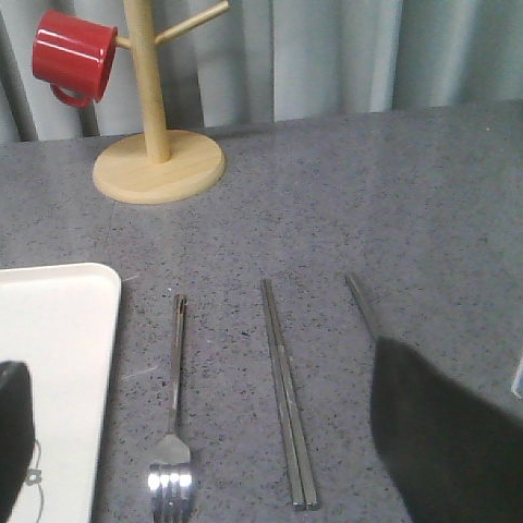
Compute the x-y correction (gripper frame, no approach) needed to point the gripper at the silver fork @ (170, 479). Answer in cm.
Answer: Shift 1.8 cm left and 16.6 cm down.
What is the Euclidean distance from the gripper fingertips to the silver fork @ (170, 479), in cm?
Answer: The gap is 22.4 cm.
